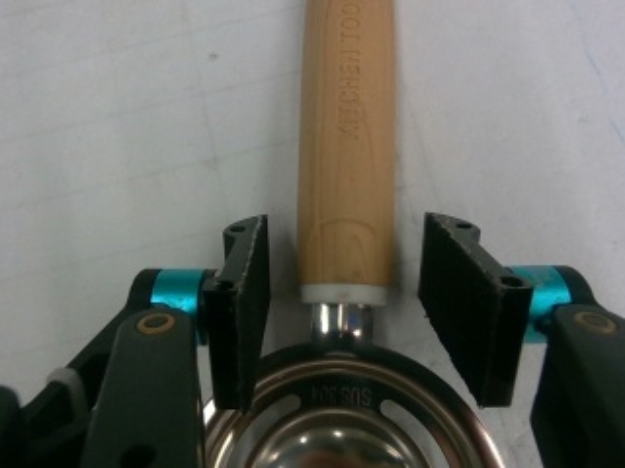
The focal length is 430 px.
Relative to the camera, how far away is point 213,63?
0.396ft

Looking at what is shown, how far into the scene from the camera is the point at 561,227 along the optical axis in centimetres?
11.3

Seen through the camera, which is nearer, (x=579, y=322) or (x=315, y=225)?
(x=579, y=322)

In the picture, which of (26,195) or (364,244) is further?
(26,195)

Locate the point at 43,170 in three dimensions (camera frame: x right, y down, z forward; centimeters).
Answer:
(-7.6, -1.8, 11.7)

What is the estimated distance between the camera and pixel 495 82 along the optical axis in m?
0.119

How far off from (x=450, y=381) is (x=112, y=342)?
3.11 inches

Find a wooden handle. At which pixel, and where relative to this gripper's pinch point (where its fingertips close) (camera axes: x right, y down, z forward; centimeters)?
(346, 125), offset (0.2, -3.4, -1.4)

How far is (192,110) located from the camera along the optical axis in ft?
0.390

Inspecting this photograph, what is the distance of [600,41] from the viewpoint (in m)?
0.121

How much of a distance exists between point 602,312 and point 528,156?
0.061 m

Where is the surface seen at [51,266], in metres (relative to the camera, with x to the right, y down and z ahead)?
(-0.071, 0.009, 0.112)

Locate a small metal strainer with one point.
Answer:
(342, 414)

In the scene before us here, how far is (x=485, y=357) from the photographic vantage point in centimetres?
7.0

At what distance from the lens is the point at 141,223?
114mm

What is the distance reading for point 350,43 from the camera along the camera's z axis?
102 millimetres

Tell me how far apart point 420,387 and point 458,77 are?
0.086 m

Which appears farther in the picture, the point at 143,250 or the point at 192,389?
the point at 143,250

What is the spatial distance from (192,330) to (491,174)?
0.294ft
